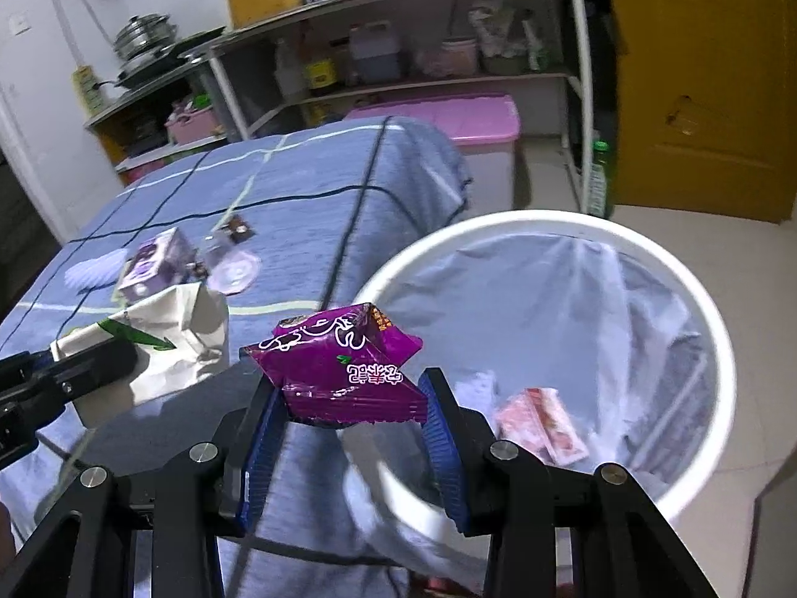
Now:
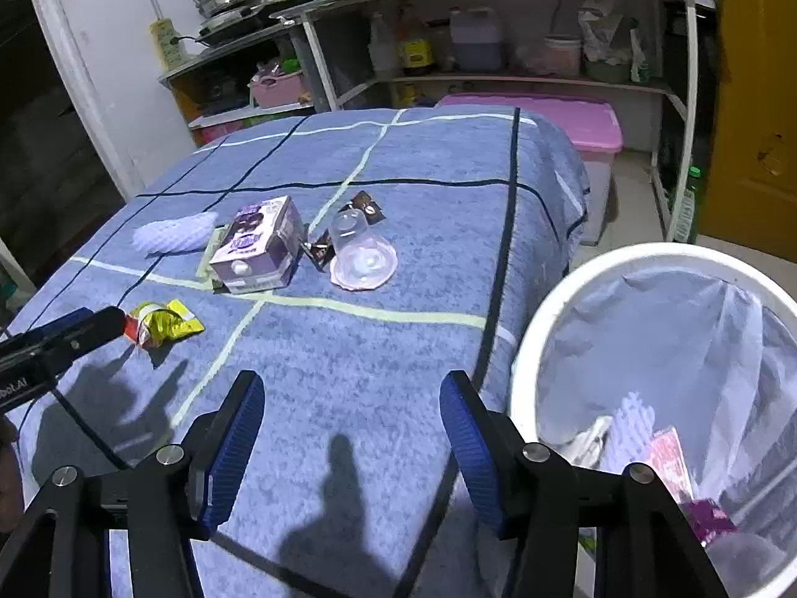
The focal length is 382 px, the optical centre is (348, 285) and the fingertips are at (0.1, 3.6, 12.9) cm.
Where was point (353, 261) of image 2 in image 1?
[226, 272]
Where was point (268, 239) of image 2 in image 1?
[159, 264]
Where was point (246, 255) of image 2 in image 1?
[143, 278]
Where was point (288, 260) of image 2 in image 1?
[177, 278]
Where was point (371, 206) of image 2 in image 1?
[242, 225]
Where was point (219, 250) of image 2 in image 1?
[125, 277]
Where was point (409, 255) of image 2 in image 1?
[269, 260]
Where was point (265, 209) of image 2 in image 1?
[159, 240]
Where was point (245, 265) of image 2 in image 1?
[144, 287]
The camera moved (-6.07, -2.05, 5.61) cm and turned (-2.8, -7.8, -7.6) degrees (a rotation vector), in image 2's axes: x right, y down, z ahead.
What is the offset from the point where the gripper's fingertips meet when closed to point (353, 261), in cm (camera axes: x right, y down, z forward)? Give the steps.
Match in image 1: (226, 272)
Lens distortion: too large to triangulate
Depth by eye ≈ 27.0 cm
Right of the camera = (x − centre x) × depth ÷ focal length = (353 − 348) × 27.0 ÷ 382 = 0.4 cm
Down from the camera = (y − centre y) × depth ÷ focal length = (261 − 285) × 27.0 ÷ 382 = -1.7 cm
Offset = (right, down, depth) − fingertips = (0.4, -1.7, 27.0) − (0.1, 3.6, 12.9) = (0.3, -5.3, 14.1) cm
Is that point where the fingertips would close? no
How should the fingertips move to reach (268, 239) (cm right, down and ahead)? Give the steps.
Match in image 1: (159, 264)
Lens distortion: too large to triangulate
Depth by eye ≈ 26.6 cm
Right of the camera ≈ -5.7 cm
Down from the camera ≈ -3.3 cm
Offset = (right, down, depth) − fingertips = (-5.7, -3.3, 26.6) − (0.1, 3.6, 12.9) = (-5.8, -6.9, 13.7) cm
Is that point where the fingertips would close? no
